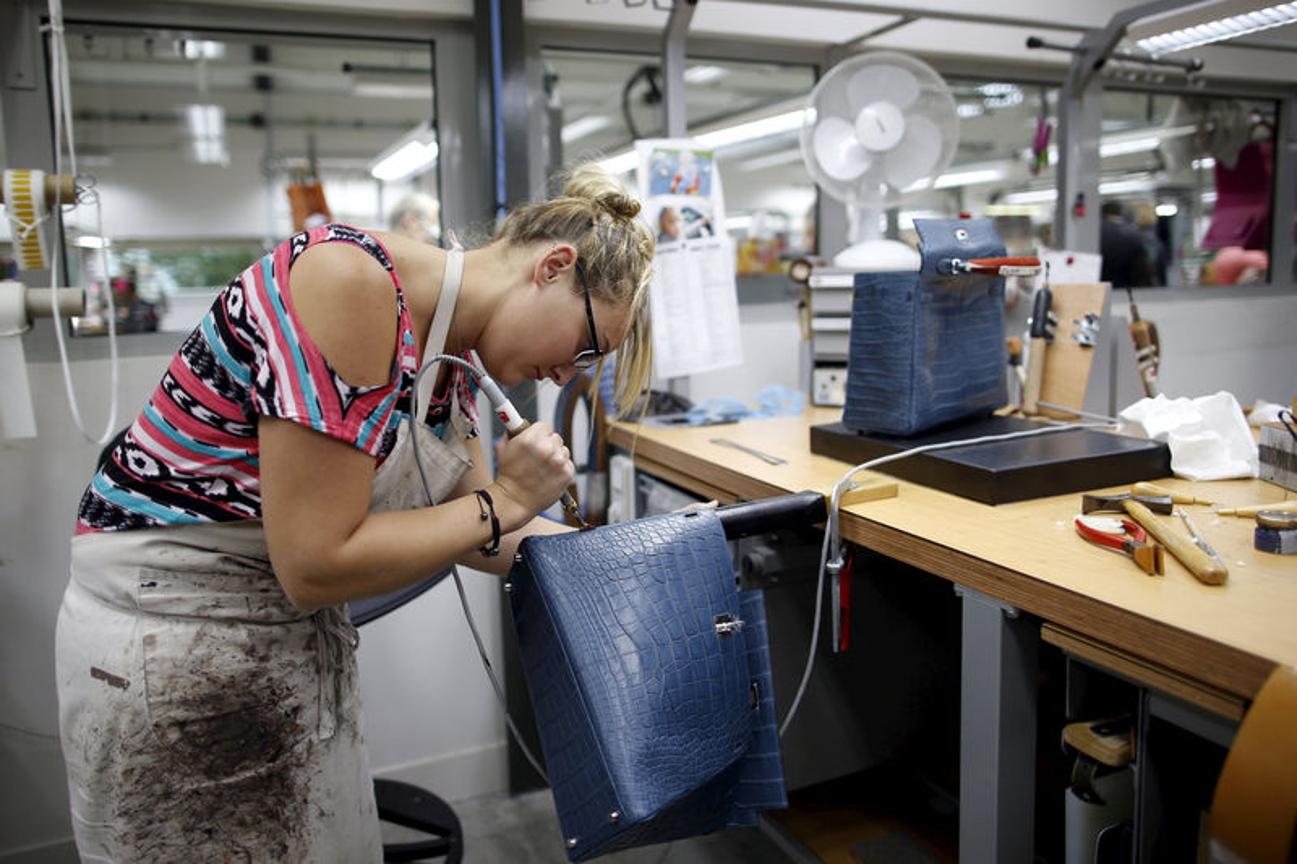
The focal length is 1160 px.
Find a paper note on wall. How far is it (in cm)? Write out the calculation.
Pixel: (689, 260)
Edge pixels: (675, 140), (702, 372)
Apparent size = √((702 - 675)² + (372 - 140)²) = 234 px
Physical size ≈ 48.7 cm
Depth = focal length · physical size / apparent size = 1160 · 48.7 / 234 = 241.4 cm
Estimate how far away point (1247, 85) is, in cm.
341.0
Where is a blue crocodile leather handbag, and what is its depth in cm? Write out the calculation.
Pixel: (646, 681)
Edge pixels: (610, 526), (684, 837)
Apparent size = √((684 - 610)² + (837 - 526)²) = 320 px
Physical size ≈ 35.7 cm
Depth = focal length · physical size / apparent size = 1160 · 35.7 / 320 = 129.4 cm
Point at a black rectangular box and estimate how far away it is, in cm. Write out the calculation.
Pixel: (1002, 459)
Edge pixels: (811, 449), (1168, 466)
Apparent size = √((1168 - 811)² + (466 - 449)²) = 357 px
Physical size ≈ 48.7 cm
Depth = focal length · physical size / apparent size = 1160 · 48.7 / 357 = 158.2 cm
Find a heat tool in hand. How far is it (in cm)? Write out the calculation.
Pixel: (517, 428)
Edge pixels: (475, 357), (587, 529)
Apparent size = √((587 - 475)² + (529 - 357)²) = 205 px
Physical size ≈ 23.4 cm
Depth = focal length · physical size / apparent size = 1160 · 23.4 / 205 = 132.4 cm
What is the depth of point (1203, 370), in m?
3.22
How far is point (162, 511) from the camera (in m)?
1.30
